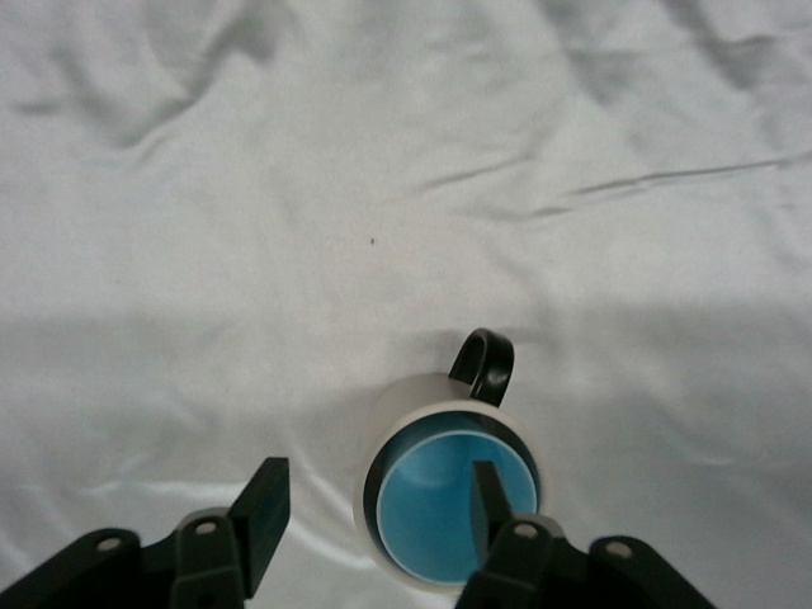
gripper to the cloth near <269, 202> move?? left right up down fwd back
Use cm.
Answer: left: 7.4; up: 11.5; forward: 13.9
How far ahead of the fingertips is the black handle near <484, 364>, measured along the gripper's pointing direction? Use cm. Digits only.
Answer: 7.8
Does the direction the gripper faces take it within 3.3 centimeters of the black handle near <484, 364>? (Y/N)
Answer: N.
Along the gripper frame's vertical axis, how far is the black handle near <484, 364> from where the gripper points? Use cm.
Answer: up: 2.9
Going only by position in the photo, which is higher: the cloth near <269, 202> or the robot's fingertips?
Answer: The cloth near <269, 202>.
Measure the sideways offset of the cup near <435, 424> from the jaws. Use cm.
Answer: right: 2.1
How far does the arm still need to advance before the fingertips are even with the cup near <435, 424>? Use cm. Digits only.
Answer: 4.6
